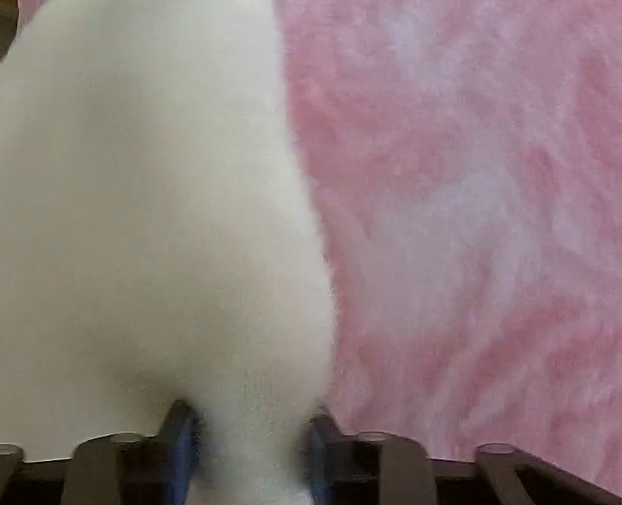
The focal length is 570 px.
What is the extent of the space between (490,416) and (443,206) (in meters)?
0.061

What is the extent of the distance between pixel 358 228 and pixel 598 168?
7.5 centimetres

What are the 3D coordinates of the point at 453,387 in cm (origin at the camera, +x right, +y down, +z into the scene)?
(3.9, 3.6, 14.7)

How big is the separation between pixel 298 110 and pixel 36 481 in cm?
15.7

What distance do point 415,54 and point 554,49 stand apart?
0.048m

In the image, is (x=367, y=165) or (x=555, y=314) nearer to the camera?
(x=555, y=314)

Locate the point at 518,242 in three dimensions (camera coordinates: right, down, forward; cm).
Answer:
(5.6, -0.3, 14.7)

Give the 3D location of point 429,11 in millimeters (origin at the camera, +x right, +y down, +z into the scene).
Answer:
(42, -83, 181)

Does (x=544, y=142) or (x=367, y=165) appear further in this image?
(x=367, y=165)

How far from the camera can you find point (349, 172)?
184 millimetres

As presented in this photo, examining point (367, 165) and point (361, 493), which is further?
point (367, 165)

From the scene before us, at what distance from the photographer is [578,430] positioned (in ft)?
0.410

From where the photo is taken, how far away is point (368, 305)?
168mm

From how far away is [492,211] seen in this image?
153 millimetres

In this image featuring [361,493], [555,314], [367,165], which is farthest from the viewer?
[367,165]

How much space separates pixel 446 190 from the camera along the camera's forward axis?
16.3 cm

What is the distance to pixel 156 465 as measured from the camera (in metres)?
0.095

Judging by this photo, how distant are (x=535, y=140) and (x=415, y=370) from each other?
7.3 centimetres

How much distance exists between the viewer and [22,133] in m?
0.209

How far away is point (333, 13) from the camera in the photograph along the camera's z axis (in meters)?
0.204

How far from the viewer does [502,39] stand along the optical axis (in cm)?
16.3

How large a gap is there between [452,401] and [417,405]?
1.0cm

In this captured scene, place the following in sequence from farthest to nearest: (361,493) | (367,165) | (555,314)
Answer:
1. (367,165)
2. (555,314)
3. (361,493)
